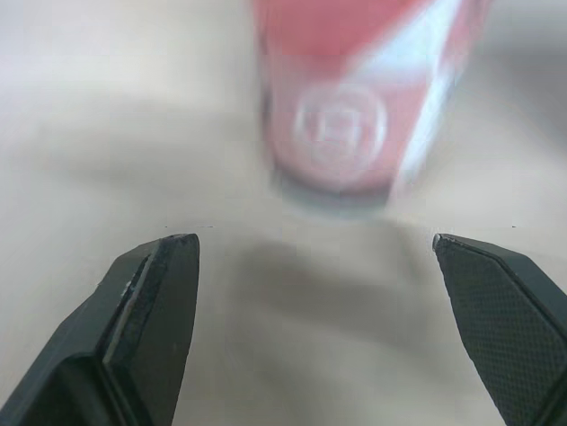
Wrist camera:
<question>Checking: how far is the point at (163, 297) from my camera right now?
A: 0.047 m
B: 0.070 m
C: 0.031 m
D: 0.021 m</question>
<answer>B: 0.070 m</answer>
<question>Need depth of the point at (315, 324) from the camera.
A: 0.533 m
B: 0.162 m
C: 0.294 m
D: 0.090 m</question>
<answer>D: 0.090 m</answer>
<question>Estimate depth: the point at (402, 235).
A: 0.104 m
B: 0.048 m
C: 0.022 m</question>
<answer>A: 0.104 m</answer>
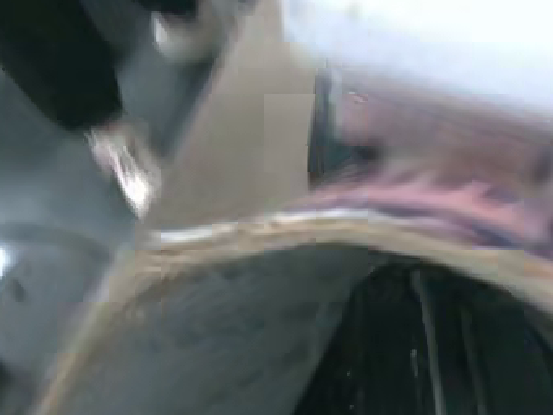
<question>Checking: how far is the point at (193, 198) from my camera right now?
A: 0.398 m
B: 0.224 m</question>
<answer>B: 0.224 m</answer>
<question>Need depth of the point at (234, 201) from the camera.
A: 0.081 m
B: 0.361 m
C: 0.219 m
D: 0.133 m</question>
<answer>C: 0.219 m</answer>
<question>Estimate depth: the point at (375, 391).
A: 0.063 m
B: 0.044 m
C: 0.090 m</question>
<answer>A: 0.063 m</answer>
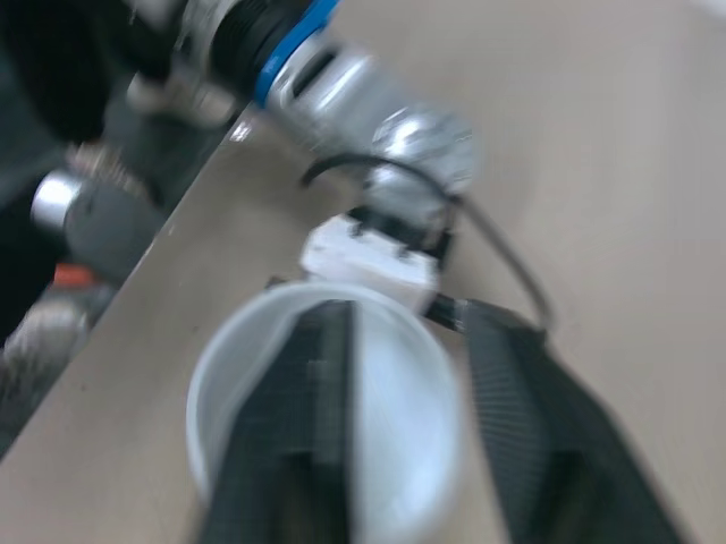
<question>Checking: how far is the point at (82, 452) from my camera right now?
A: 0.334 m
B: 0.203 m</question>
<answer>B: 0.203 m</answer>
<question>Need depth of the point at (111, 421) from the camera.
A: 0.210 m
B: 0.126 m</question>
<answer>A: 0.210 m</answer>
<question>Estimate depth: the point at (420, 170).
A: 0.200 m
B: 0.674 m
C: 0.367 m</question>
<answer>A: 0.200 m</answer>
